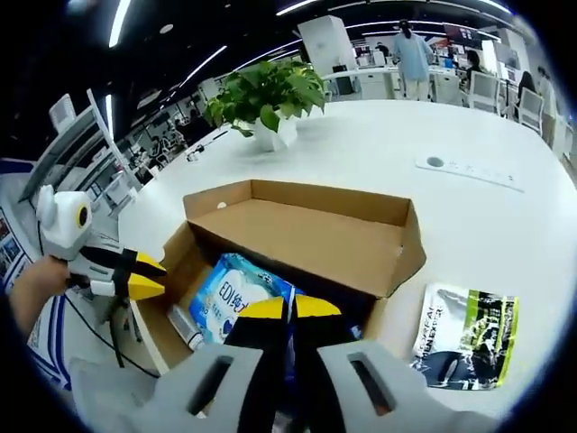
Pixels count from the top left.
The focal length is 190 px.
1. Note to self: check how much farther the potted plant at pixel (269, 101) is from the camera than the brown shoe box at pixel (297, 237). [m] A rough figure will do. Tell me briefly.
Close to 0.24 metres.
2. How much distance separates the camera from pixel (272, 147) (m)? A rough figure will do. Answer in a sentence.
Pixel (272, 147) sits about 0.58 metres away.
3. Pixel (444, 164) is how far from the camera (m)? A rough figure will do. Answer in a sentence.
That's 0.29 metres.
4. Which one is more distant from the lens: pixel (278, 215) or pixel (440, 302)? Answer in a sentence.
Pixel (278, 215) sits farther back.
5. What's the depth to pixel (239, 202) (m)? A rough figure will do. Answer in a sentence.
It's roughly 0.36 metres from the lens.
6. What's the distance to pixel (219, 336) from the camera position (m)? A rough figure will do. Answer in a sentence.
The depth is 0.14 metres.
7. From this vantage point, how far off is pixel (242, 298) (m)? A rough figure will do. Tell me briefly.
Depth: 0.15 metres.
